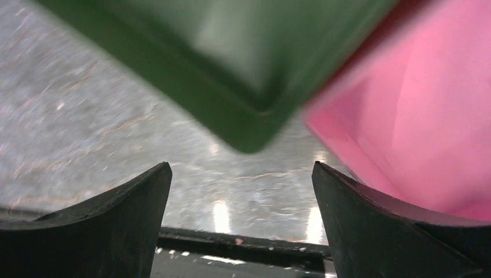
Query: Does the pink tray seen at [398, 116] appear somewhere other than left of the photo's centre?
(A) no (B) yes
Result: (B)
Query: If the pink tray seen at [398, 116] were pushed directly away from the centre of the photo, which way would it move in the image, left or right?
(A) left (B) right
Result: (B)
